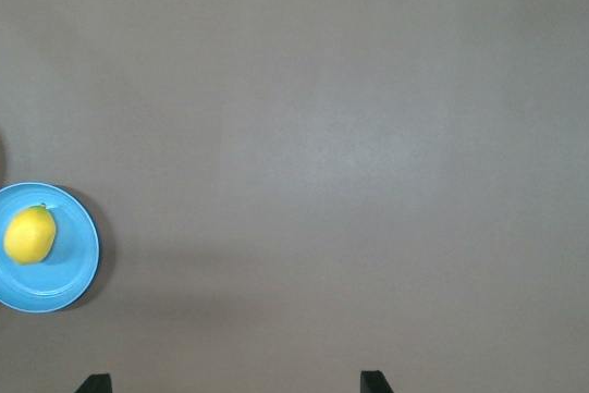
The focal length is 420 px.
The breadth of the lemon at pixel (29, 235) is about 6.5 centimeters.
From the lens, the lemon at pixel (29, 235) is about 59.6 centimeters away.
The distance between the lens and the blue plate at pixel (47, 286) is 65.1 centimeters.
